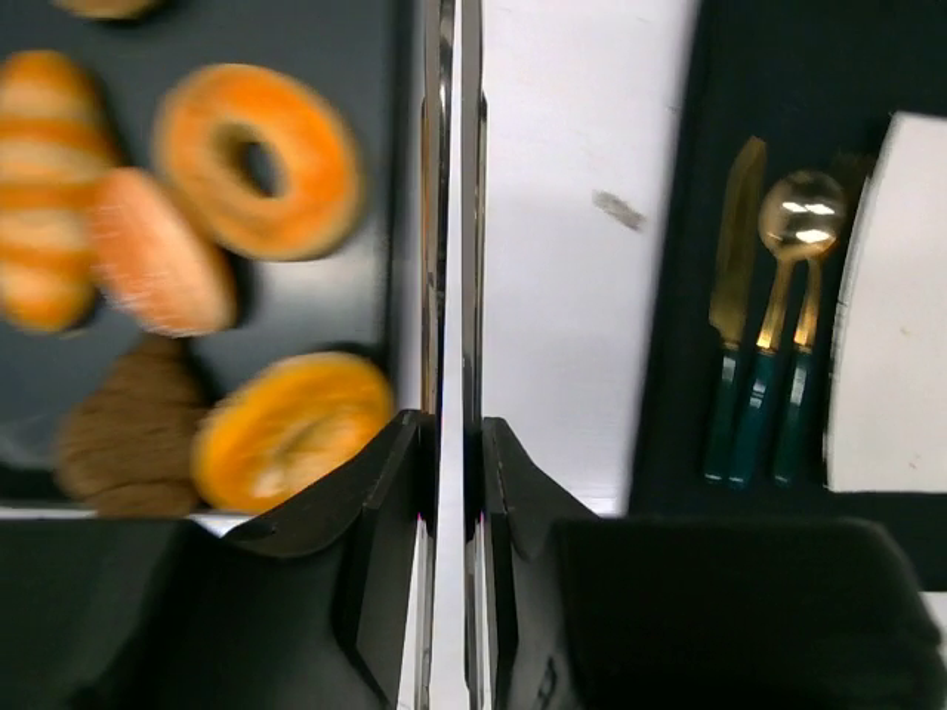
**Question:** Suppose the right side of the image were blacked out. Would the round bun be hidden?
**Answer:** No

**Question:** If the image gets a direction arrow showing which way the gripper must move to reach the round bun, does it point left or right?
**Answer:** Left

